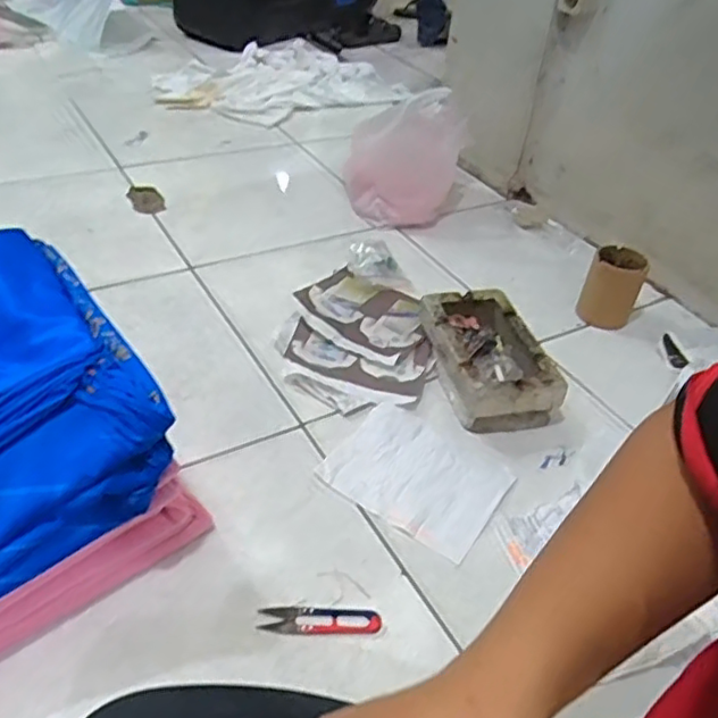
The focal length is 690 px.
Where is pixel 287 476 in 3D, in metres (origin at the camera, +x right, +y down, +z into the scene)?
(-0.084, 0.139, 0.817)

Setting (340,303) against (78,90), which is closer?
(340,303)

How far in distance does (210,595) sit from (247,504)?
116 millimetres

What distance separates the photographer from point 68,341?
61.5 cm

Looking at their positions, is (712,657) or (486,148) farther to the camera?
(486,148)

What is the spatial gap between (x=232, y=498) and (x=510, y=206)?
2.935ft

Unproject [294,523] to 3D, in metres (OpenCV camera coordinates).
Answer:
(-0.071, 0.183, 0.767)

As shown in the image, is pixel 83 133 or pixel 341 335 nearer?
pixel 341 335

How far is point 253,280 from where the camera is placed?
1.124m

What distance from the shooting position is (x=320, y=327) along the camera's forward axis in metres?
1.022

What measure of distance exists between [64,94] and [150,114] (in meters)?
0.246

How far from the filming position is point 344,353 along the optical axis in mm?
1000

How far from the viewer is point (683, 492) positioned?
38.5 centimetres

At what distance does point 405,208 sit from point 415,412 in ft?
1.683

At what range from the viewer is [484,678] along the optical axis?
32.2cm

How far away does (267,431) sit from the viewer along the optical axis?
90.0 cm

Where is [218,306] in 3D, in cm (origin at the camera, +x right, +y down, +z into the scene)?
(-21.9, -8.2, 107.7)

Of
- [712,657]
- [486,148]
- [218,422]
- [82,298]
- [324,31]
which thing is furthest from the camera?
[324,31]

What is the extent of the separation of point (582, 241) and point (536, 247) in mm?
125

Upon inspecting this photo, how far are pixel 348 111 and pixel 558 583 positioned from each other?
1567mm

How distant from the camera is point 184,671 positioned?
2.051 feet

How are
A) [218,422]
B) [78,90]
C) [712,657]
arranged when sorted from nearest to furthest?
[712,657] → [218,422] → [78,90]

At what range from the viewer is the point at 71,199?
50.37 inches
